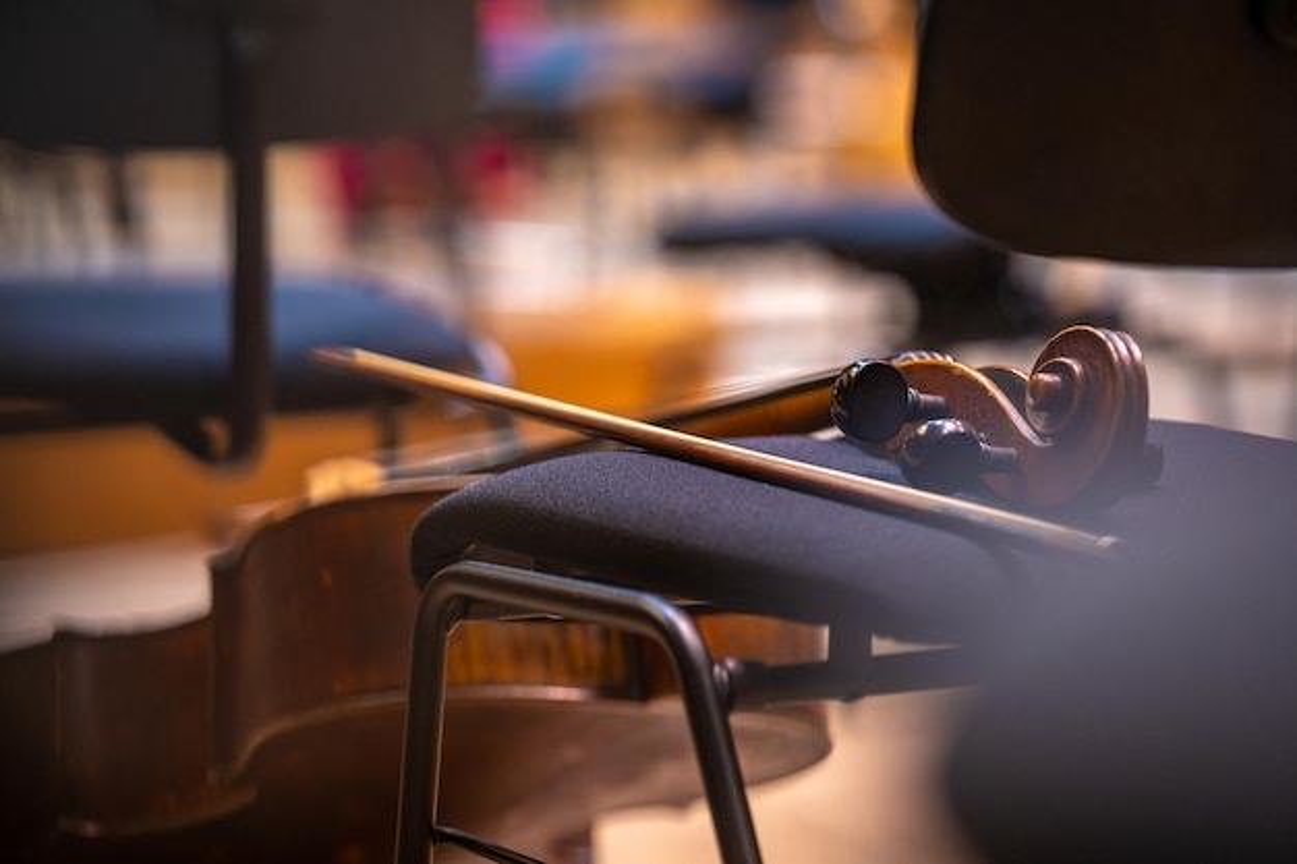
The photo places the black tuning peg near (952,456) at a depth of 1.25 metres.
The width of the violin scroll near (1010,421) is 0.06 metres.
